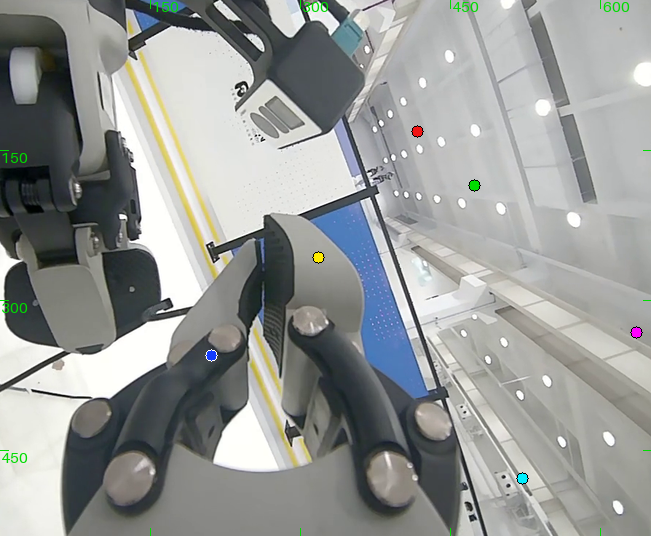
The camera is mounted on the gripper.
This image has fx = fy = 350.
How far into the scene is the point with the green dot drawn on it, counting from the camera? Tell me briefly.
Its depth is about 14.3 feet.

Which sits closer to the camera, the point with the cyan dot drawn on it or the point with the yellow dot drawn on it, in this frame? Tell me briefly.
Looks like the point with the yellow dot drawn on it.

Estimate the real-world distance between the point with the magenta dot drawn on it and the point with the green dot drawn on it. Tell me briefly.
Roughly 6.7 feet in a straight line.

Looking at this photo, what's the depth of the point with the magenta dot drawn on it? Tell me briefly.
The depth is 10.5 feet.

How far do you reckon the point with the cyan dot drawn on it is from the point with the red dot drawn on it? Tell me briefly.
Around 14.8 feet, point to point.

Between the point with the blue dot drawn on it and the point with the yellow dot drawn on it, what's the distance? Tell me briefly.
Estimated: 0.1 feet.

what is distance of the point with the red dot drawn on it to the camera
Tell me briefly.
Somewhere near 16.1 feet.

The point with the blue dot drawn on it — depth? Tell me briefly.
Estimated at 0.3 feet.

